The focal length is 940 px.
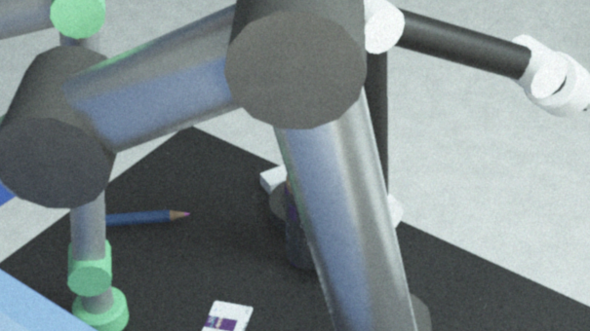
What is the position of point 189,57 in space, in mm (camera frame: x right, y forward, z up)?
(-86, 765, 88)

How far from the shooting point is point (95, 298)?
1.19 meters

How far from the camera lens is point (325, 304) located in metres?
1.26

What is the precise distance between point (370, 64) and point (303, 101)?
1.120 ft

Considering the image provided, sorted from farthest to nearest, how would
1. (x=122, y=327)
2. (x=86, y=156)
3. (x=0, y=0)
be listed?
(x=122, y=327) → (x=0, y=0) → (x=86, y=156)

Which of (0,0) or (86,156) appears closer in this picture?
(86,156)

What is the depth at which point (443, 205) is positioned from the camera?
102.70 inches

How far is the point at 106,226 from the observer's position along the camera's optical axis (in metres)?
1.39

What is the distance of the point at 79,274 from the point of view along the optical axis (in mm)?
1150

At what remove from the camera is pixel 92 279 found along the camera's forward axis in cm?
115.9

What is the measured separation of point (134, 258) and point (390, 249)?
563 mm

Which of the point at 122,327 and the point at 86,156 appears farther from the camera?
the point at 122,327

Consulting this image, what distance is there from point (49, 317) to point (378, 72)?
2.168ft

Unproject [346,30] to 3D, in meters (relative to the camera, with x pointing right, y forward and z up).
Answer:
(0.038, 0.691, 0.099)

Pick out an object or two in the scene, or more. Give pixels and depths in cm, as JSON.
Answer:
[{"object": "marker", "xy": [142, 217], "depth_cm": 138.7}, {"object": "card", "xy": [224, 328], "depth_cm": 123.3}]

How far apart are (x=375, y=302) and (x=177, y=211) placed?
0.56 meters

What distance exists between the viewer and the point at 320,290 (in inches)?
50.58

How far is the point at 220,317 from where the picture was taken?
1248 mm
